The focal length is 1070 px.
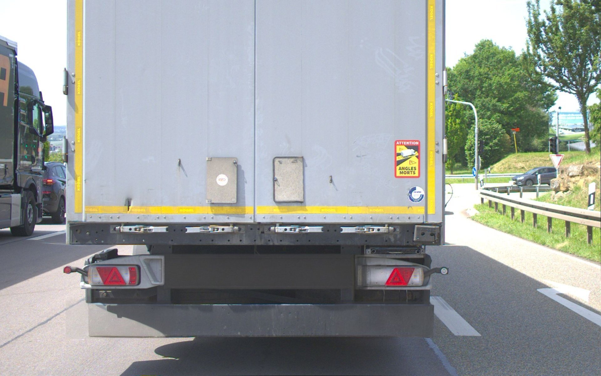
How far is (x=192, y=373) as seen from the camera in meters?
7.81

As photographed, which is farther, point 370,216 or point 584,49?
point 584,49

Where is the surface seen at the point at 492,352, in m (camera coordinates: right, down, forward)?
(1.66, 1.42, 9.15)

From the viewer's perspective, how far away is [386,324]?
721 cm

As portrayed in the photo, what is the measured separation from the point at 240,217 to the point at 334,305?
146cm

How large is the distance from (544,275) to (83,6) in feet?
34.0

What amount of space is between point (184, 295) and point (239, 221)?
1287mm

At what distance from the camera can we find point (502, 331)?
10275mm

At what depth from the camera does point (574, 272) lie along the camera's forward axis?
16486 millimetres

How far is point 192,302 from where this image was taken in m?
7.93

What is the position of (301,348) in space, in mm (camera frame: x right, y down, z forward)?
(26, 1382, 9072)

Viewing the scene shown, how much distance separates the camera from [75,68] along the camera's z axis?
7099 millimetres

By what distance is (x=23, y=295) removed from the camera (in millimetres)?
12750

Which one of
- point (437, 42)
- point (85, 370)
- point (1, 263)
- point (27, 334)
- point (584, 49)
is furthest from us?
point (584, 49)

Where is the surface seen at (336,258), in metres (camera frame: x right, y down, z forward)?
(0.34, 0.65, 9.40)

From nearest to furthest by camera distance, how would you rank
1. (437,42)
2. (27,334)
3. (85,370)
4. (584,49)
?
(437,42)
(85,370)
(27,334)
(584,49)

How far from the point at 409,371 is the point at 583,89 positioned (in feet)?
95.6

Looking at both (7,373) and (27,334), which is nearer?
(7,373)

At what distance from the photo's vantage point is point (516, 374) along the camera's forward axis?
7978 millimetres

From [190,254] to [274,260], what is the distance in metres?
2.95

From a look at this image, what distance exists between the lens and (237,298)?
26.1ft

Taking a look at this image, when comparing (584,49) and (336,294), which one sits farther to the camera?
(584,49)

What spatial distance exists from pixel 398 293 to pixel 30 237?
1689 cm
